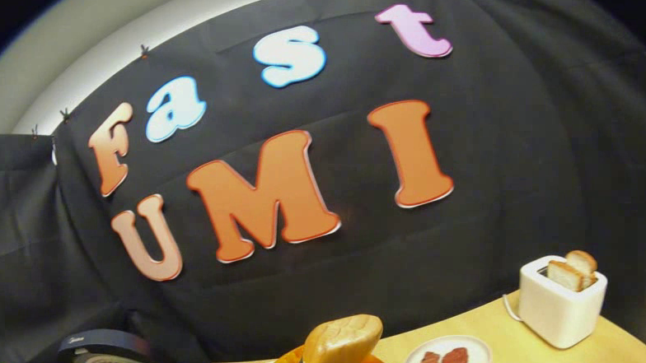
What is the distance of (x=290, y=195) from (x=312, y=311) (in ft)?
1.250

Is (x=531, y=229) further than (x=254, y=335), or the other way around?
(x=254, y=335)

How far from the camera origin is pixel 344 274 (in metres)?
0.657

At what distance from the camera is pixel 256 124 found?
2.258 ft

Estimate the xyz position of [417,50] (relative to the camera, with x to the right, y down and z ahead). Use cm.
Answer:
(27.8, -47.0, 67.9)

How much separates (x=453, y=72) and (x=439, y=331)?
2.763ft

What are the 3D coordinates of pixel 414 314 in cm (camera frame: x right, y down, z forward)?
(26.6, 42.2, 62.9)

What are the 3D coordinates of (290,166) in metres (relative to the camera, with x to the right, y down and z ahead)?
(-0.083, -0.045, 0.674)

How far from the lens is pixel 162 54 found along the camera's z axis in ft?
2.447

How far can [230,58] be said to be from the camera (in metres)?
0.714

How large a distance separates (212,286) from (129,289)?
509 mm

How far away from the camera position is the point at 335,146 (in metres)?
0.670

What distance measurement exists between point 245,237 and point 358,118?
0.474 m

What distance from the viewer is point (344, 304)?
0.653m

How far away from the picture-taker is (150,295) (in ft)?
2.665

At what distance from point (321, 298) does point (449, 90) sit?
766 millimetres

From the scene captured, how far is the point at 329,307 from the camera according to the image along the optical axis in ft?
2.158

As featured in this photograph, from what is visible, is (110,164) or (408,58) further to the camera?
(110,164)

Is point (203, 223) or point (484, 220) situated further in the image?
point (203, 223)

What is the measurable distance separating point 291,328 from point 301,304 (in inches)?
4.29

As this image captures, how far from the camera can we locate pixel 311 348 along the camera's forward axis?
87 millimetres
